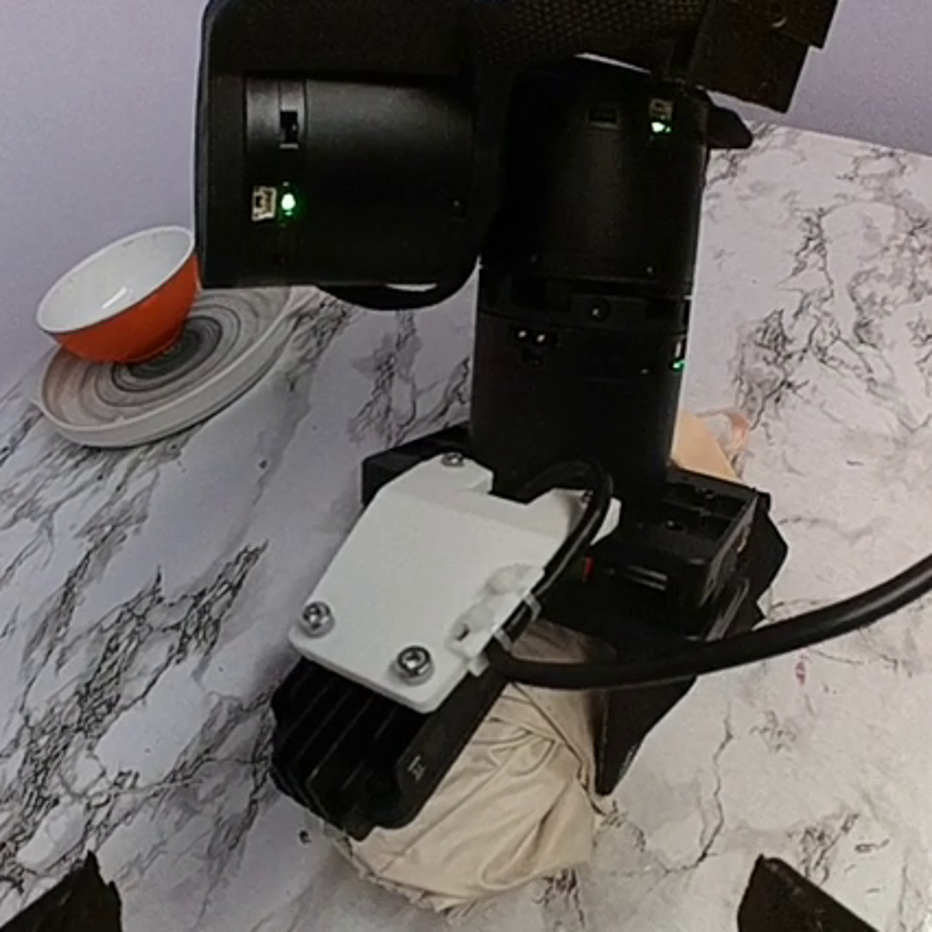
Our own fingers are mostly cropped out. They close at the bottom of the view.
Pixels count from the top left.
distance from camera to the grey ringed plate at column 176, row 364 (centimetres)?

44.9 cm

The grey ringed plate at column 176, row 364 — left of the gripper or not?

Yep

